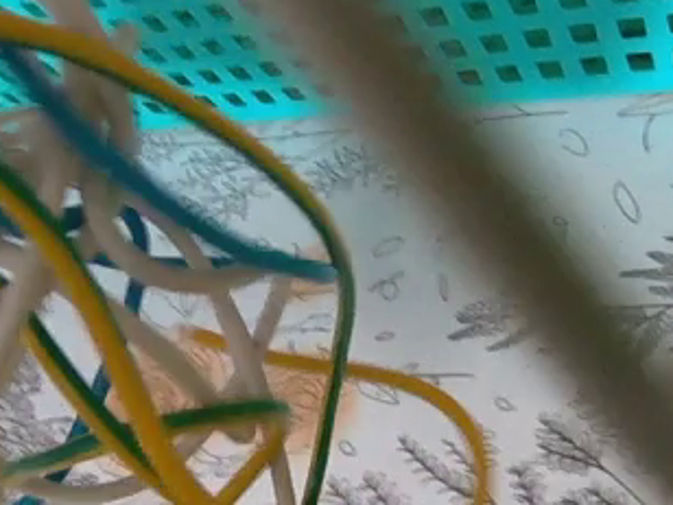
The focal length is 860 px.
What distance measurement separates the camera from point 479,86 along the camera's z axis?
0.744 ft

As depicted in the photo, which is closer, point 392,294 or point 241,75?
point 392,294

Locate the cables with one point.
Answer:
[53,230]

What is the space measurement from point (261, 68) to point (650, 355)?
0.411 feet

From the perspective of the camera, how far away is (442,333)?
209mm

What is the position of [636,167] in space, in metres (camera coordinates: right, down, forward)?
(0.074, -0.021, 0.214)

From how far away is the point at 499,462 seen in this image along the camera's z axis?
185mm

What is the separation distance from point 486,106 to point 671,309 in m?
0.079

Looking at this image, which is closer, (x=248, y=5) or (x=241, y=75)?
(x=248, y=5)

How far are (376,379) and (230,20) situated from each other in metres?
0.097

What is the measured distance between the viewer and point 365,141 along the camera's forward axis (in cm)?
25.5

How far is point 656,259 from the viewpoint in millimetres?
198

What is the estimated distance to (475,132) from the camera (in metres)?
0.242

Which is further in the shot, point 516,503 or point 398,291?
point 398,291

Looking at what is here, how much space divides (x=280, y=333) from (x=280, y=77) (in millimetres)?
72

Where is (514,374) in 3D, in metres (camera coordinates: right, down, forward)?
(0.040, 0.028, 0.195)

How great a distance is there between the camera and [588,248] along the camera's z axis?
206 millimetres

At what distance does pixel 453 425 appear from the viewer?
0.637 feet
